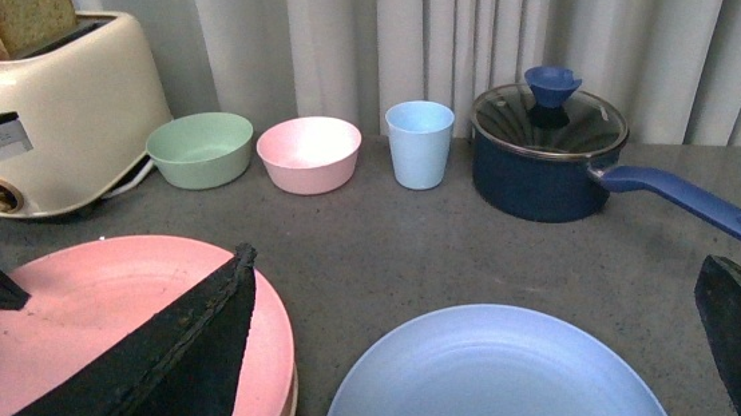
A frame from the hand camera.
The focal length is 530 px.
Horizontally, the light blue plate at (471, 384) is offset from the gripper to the right.
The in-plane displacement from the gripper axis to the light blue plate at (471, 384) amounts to 2.3 cm to the right and 27.0 cm down.
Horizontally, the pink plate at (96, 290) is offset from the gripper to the left.
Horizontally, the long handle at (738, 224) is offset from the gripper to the right.
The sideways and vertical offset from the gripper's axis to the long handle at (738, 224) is 23.4 cm to the right and 18.7 cm down.
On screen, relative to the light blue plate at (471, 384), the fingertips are higher.
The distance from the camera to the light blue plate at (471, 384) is 38.5 cm.
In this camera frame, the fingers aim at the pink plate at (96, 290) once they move down.
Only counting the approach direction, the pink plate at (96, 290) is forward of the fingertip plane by 22.8 cm.
